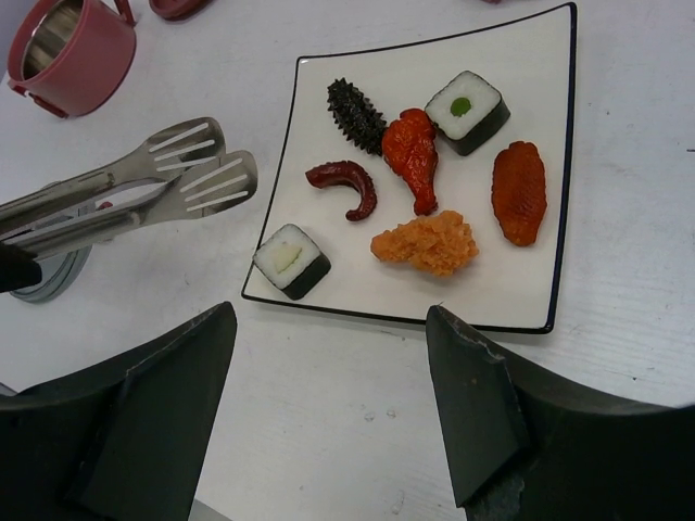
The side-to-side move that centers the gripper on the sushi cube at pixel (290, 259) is 34 mm left.
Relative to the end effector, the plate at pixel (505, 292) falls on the right.
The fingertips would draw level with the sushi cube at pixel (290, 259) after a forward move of 109 mm.
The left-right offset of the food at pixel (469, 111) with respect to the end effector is 84 mm right.
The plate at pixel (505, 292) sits 252 mm from the camera.
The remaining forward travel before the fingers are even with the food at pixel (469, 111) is 171 mm.
